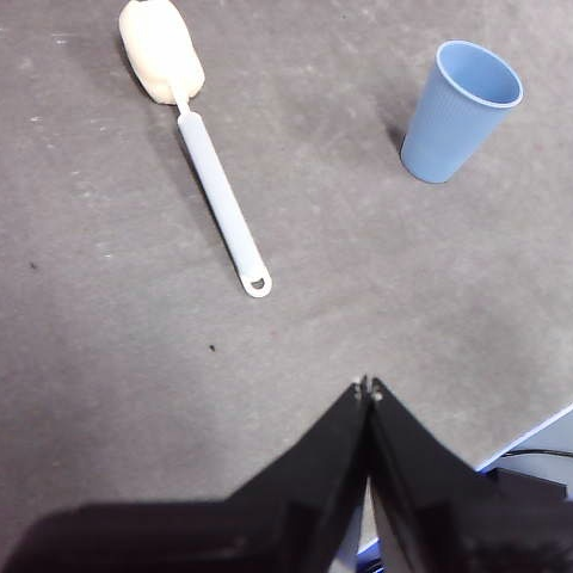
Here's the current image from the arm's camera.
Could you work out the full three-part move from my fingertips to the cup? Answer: 6.9 centimeters right, 5.8 centimeters up, 36.5 centimeters forward
